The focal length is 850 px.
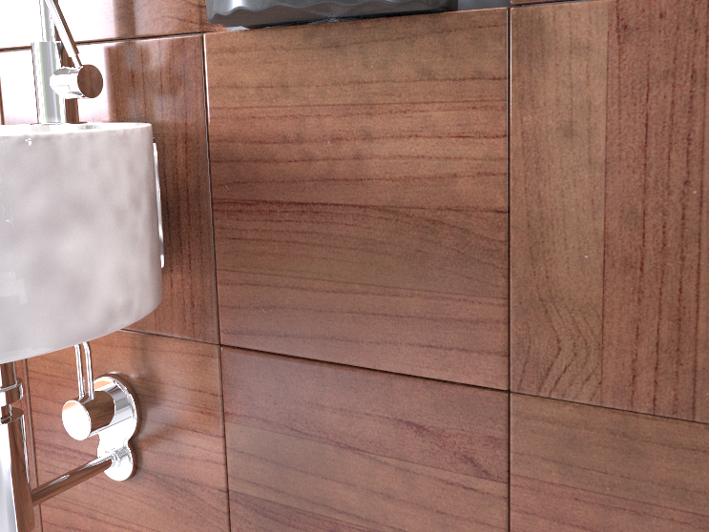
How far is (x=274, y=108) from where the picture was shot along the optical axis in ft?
2.60

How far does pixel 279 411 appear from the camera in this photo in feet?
2.81

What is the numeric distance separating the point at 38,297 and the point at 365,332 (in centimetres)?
29

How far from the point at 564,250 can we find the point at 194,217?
386 mm

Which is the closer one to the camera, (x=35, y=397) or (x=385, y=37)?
(x=385, y=37)

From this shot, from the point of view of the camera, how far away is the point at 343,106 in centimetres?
75

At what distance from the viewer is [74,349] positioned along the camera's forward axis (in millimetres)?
1004

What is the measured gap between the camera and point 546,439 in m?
0.71

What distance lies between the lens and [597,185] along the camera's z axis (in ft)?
2.13

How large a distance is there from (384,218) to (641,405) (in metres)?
0.26

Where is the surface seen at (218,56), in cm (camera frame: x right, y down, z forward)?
(-13, -20, 81)

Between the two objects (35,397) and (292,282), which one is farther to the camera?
(35,397)

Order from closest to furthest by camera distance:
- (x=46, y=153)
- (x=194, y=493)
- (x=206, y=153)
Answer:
(x=46, y=153)
(x=206, y=153)
(x=194, y=493)

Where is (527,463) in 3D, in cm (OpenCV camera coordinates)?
(15, 17, 73)

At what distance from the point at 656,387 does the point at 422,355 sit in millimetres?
201

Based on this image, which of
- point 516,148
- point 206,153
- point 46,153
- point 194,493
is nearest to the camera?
point 46,153

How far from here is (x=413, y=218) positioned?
2.42 ft

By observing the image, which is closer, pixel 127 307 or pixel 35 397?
pixel 127 307

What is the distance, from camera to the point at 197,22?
2.69 feet

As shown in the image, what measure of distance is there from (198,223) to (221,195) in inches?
1.7

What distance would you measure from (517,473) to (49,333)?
1.32ft

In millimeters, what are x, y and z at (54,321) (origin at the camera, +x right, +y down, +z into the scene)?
(-228, 42, 644)

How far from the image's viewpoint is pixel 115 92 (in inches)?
35.2
